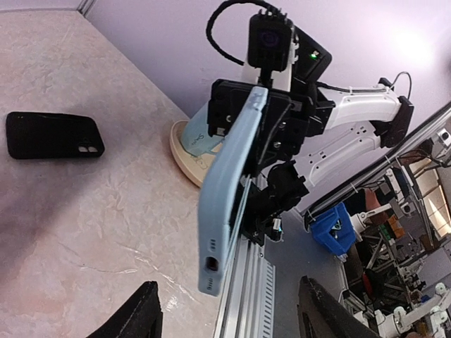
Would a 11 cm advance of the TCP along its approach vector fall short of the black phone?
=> yes
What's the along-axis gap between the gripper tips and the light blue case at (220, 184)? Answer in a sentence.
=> Ignoring sideways offset, the light blue case at (220, 184) is ahead of the fingertips along the approach axis by 1.2 cm.
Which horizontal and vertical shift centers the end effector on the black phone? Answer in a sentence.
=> The alignment correction needed for the black phone in the end effector's frame is 25.4 cm left and 1.1 cm up.
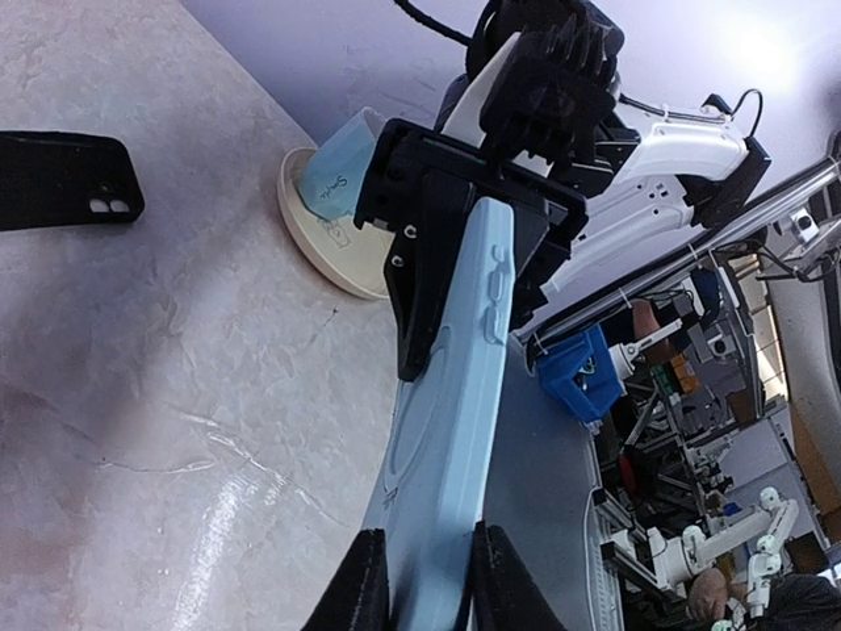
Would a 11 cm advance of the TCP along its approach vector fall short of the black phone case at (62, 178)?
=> yes
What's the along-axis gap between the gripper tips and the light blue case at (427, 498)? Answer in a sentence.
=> Ignoring sideways offset, the light blue case at (427, 498) is ahead of the fingertips along the approach axis by 0.5 cm.
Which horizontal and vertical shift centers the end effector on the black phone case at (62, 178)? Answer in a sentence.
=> The alignment correction needed for the black phone case at (62, 178) in the end effector's frame is 24.1 cm left and 6.6 cm up.
